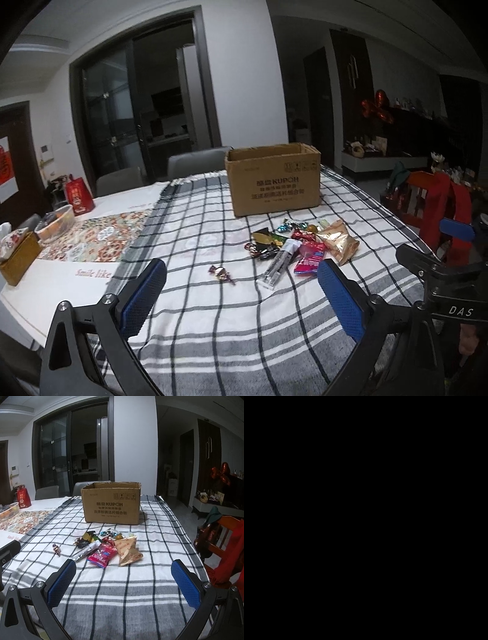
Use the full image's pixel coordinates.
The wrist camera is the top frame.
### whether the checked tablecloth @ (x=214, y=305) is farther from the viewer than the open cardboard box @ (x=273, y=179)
no

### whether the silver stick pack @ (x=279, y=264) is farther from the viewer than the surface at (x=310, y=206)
no

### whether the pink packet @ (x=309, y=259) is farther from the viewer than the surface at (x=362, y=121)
no

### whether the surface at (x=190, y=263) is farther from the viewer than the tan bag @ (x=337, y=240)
yes

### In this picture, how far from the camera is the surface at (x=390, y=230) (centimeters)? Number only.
33.9

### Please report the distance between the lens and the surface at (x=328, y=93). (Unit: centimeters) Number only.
234.3

